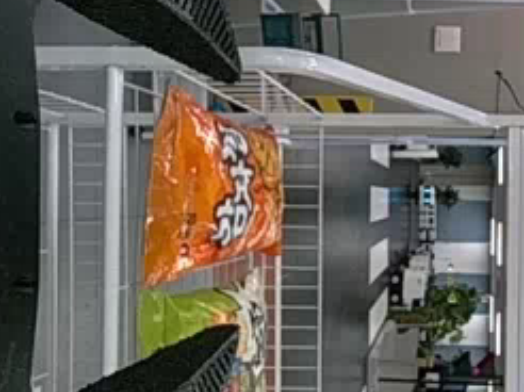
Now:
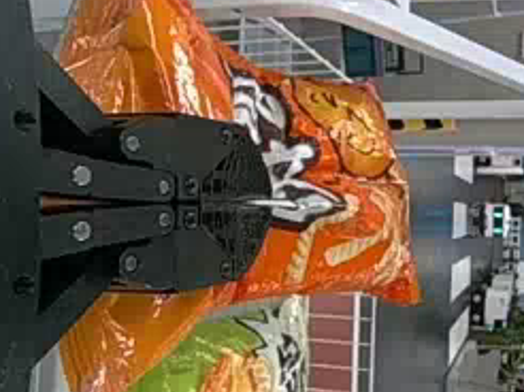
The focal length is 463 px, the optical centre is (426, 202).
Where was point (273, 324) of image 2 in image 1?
[242, 293]
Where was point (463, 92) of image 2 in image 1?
hidden
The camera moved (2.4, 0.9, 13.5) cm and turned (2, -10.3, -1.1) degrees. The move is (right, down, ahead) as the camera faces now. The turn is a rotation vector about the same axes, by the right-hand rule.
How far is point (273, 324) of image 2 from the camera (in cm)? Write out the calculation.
In image 1: (242, 293)
Lens distortion: small
With the camera's turn undone = (242, 293) rotated by (-2, 10.3, 1.1) degrees = (330, 302)
Parallax in x = 330 - 273 = 57 px
Pixels from centre = 330 - 426 = -96 px
Depth = (focal length × move right - pixels from centre × move ahead) / parallax = (463 × 2.4 - (-96) × 13.5) / 57 = (1111.2 - (-1296)) / 57 = 2407.2 / 57 = 42.2 cm
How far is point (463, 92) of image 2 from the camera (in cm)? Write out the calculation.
In image 1: hidden, so can't triangulate
Estimated depth ≈ 213.2 cm
